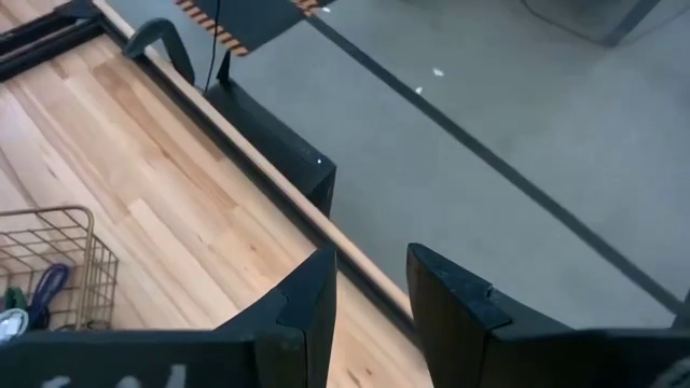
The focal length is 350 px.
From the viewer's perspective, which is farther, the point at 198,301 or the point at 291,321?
the point at 198,301

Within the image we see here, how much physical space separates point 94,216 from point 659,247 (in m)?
2.008

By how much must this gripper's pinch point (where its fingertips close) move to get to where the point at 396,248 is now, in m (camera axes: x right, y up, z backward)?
(0.205, -0.186, -1.283)

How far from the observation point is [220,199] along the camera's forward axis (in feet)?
1.708

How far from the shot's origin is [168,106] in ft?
1.910

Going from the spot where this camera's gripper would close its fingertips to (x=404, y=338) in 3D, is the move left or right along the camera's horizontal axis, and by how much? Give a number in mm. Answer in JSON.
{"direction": "right", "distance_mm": 73}

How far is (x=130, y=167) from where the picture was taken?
530 mm

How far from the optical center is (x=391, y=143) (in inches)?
63.28

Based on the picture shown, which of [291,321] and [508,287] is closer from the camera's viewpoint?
[291,321]

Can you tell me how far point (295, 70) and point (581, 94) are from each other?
1.515 meters

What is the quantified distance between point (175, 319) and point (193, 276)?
0.188 ft

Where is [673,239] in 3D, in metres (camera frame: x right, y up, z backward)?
(1.455, -0.188, -1.528)

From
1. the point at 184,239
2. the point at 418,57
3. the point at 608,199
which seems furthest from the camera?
the point at 418,57

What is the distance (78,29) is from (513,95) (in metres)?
1.823

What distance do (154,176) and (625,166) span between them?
201.6 cm

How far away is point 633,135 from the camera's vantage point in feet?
5.794

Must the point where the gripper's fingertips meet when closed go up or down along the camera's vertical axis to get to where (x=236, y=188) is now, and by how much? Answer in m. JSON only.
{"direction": "up", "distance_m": 0.032}

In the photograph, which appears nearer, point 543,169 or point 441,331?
point 441,331

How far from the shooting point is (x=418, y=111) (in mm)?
1703

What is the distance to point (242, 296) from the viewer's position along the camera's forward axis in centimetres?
46.5

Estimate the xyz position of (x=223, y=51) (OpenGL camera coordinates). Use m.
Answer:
(-0.589, 0.727, -1.744)

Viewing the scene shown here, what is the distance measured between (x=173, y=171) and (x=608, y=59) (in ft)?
7.948

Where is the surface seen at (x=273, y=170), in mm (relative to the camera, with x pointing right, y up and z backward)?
(-106, 40, -545)

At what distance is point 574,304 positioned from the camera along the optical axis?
135.9 centimetres

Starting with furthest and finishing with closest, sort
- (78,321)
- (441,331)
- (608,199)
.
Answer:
(608,199), (78,321), (441,331)

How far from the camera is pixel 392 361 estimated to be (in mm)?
450

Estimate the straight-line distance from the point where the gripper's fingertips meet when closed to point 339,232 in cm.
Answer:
40.1
